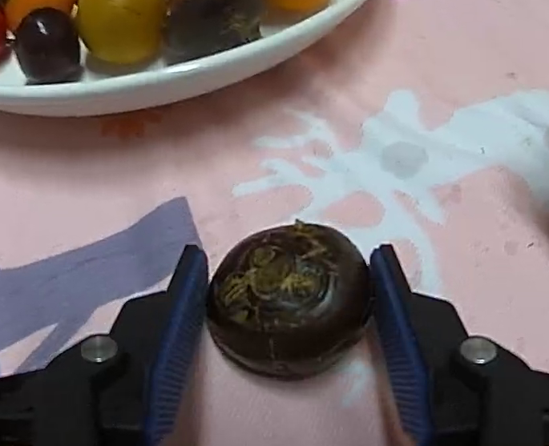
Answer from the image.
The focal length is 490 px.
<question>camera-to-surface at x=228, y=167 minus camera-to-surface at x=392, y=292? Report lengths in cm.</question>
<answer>6.0 centimetres</answer>
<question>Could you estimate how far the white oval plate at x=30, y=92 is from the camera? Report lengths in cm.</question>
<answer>13.4 centimetres</answer>
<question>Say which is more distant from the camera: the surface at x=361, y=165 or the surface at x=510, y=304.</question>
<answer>the surface at x=361, y=165</answer>
